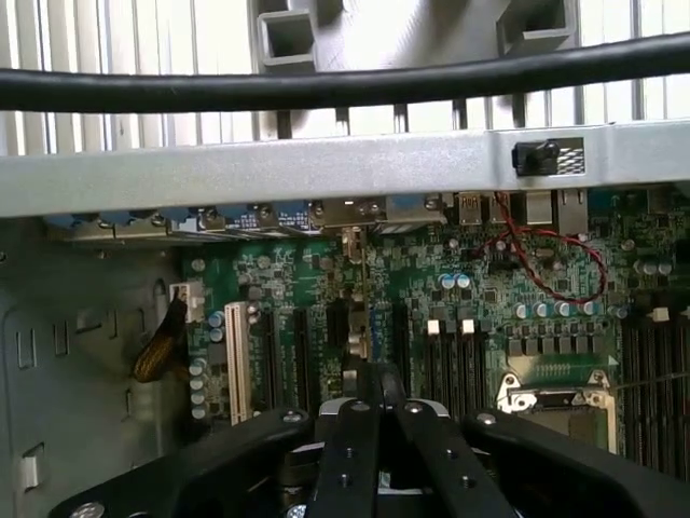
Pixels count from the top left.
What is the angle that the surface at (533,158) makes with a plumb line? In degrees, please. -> 81°.
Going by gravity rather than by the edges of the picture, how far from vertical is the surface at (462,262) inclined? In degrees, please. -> 88°.
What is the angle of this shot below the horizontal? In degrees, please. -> 89°.
